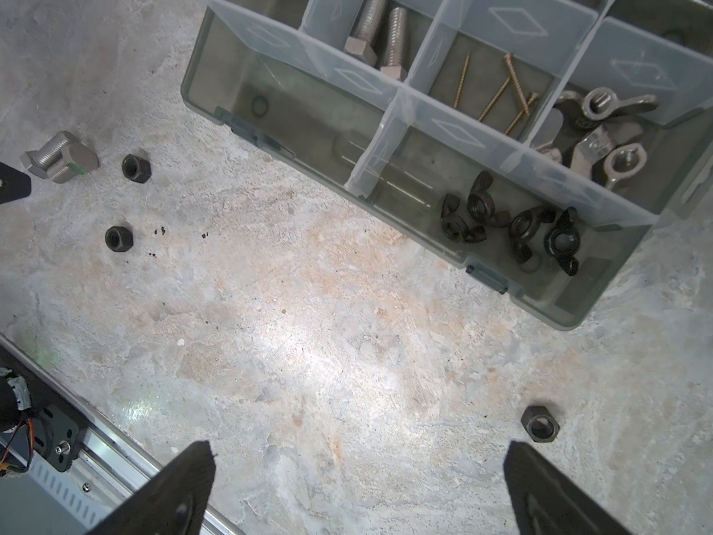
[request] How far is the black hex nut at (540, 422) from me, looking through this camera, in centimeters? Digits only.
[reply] 21.5
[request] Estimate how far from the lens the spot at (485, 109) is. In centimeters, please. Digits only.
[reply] 21.4
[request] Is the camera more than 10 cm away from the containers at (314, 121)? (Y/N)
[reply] Y
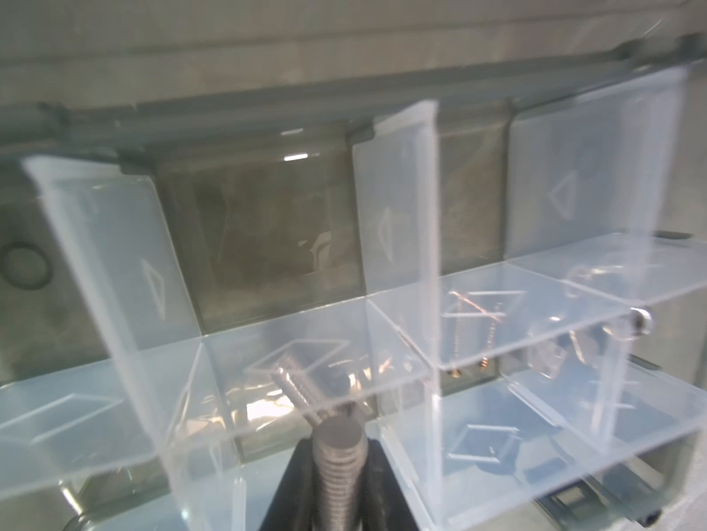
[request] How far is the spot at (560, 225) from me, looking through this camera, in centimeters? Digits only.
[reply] 12.3
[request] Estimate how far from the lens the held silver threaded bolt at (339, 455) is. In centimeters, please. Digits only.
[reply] 7.4
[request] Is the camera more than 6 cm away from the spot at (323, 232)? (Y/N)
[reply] Y
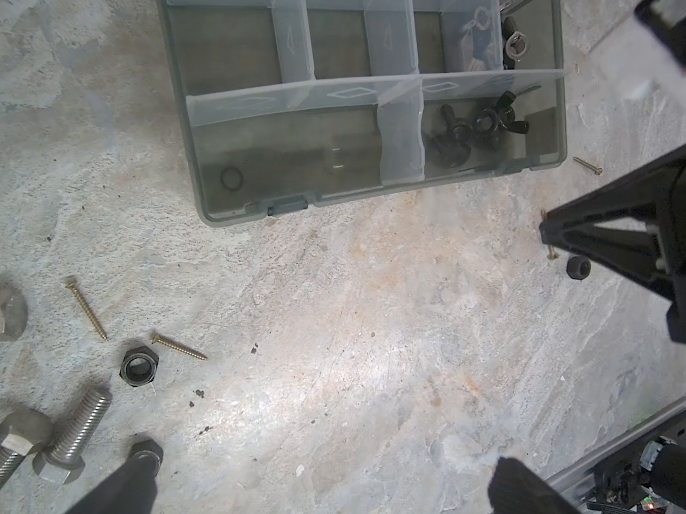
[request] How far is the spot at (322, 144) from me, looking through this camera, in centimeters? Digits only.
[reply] 27.6
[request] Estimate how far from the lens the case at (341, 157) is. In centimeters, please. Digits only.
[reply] 28.3
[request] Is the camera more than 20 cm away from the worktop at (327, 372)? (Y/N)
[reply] Y
